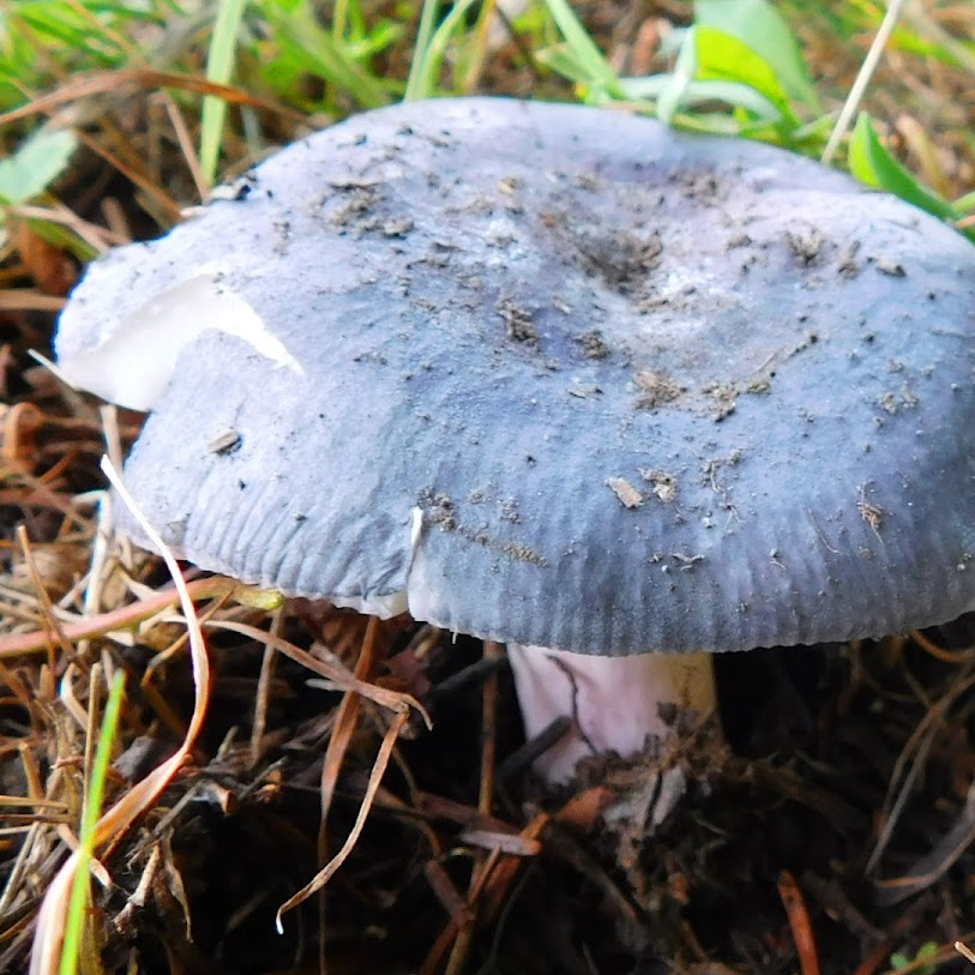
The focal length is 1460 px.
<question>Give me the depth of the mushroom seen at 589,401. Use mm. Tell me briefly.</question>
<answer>Around 119 mm.</answer>
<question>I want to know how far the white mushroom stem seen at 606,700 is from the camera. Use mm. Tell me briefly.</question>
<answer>141 mm.</answer>
